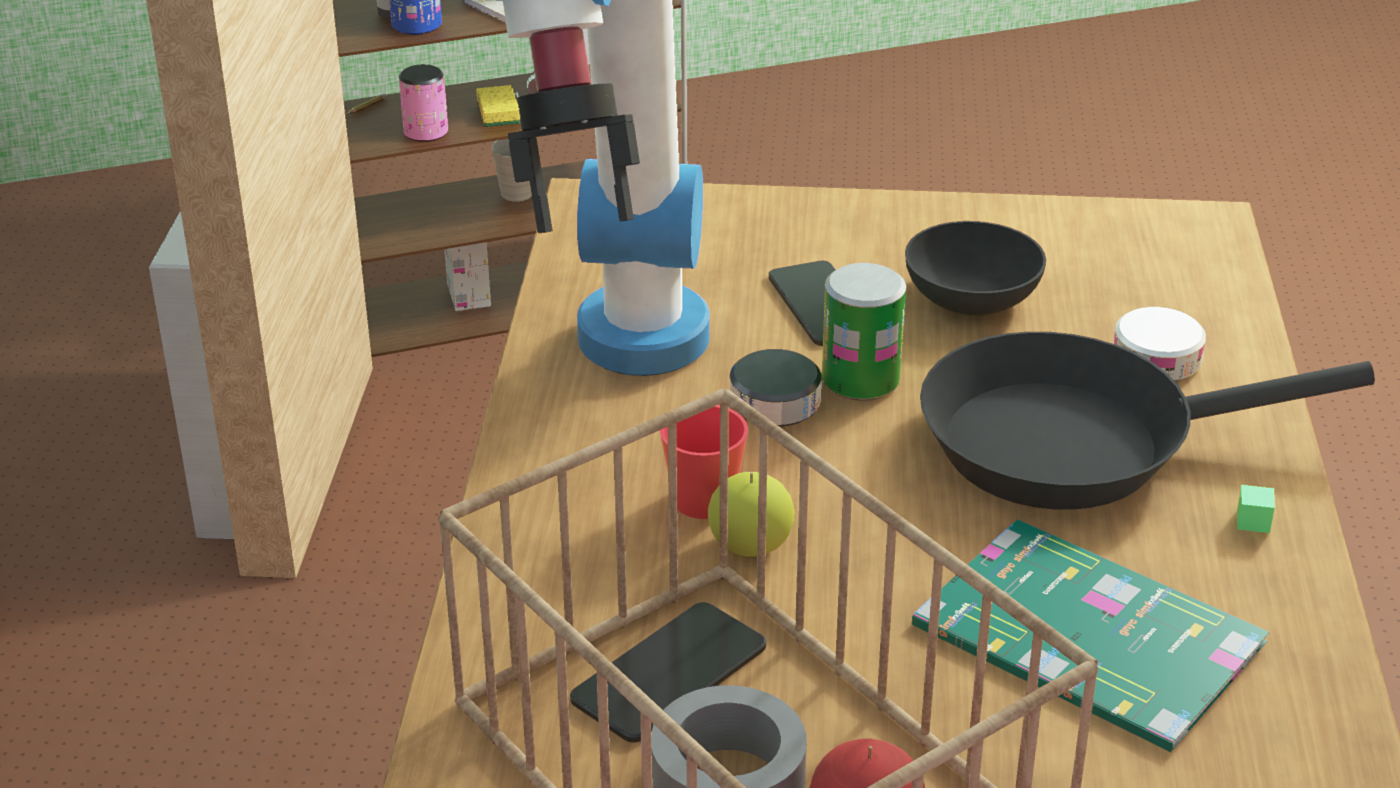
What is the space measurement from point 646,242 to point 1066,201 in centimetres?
56.8

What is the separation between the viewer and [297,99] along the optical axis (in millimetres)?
3072

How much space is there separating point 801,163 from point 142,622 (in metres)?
1.742

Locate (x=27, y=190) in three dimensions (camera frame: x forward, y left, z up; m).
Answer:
(4.173, 1.332, 0.403)

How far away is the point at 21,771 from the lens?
284.8cm

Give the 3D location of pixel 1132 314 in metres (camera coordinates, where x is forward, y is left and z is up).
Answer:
(2.025, -0.416, 0.076)

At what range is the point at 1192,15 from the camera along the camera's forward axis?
4.837 metres

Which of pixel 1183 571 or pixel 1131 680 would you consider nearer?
pixel 1131 680

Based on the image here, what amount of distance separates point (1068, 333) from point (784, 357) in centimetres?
26.9

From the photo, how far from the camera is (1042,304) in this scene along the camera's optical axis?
2.105 m

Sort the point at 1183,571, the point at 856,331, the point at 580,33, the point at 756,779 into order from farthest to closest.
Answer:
the point at 856,331
the point at 1183,571
the point at 580,33
the point at 756,779

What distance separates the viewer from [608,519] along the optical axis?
182.1 centimetres

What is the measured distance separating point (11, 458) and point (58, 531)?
22.9 centimetres

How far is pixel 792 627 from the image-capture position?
168.7 cm

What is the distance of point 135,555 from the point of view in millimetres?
3229

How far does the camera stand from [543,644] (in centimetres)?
168.7

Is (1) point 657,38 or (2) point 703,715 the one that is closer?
(2) point 703,715
